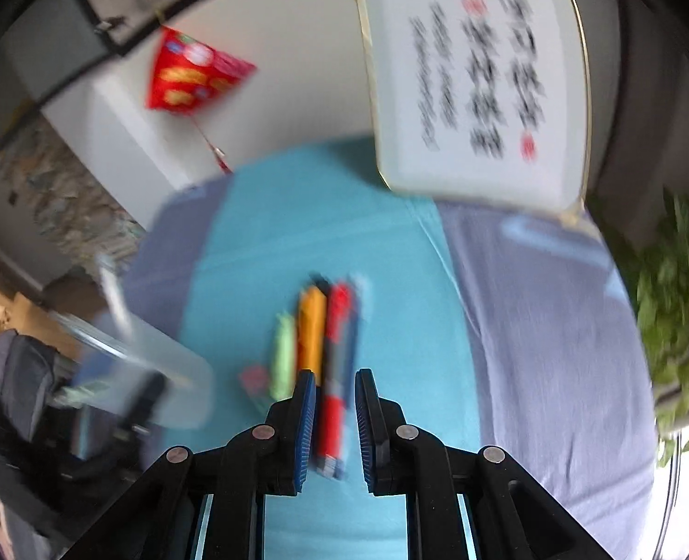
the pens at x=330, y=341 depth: 18.8 cm
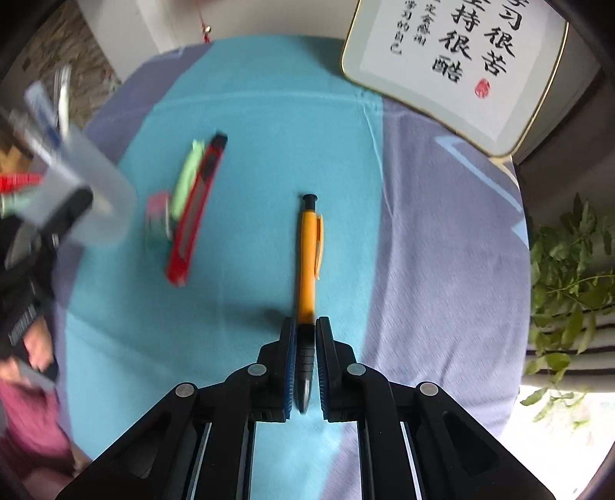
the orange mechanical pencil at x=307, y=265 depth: 13.7 cm
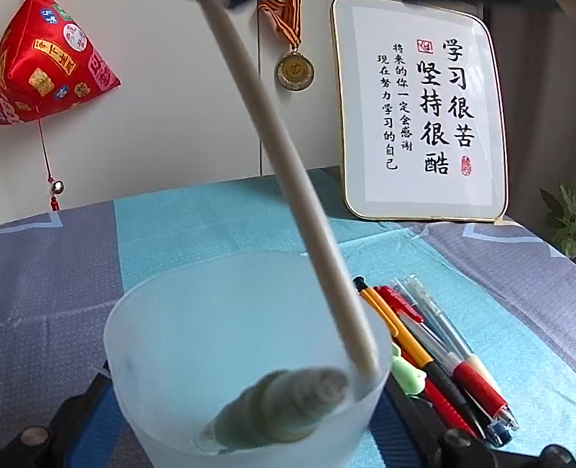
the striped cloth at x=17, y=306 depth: 21.8 cm
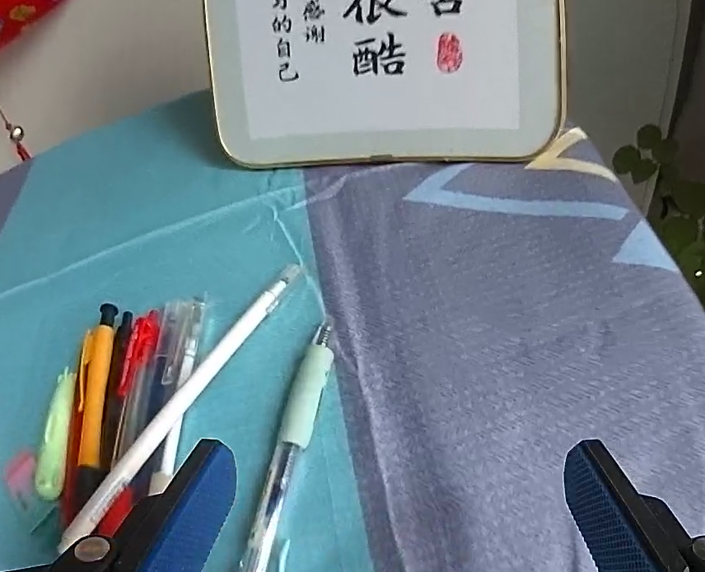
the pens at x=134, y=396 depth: 19.3 cm
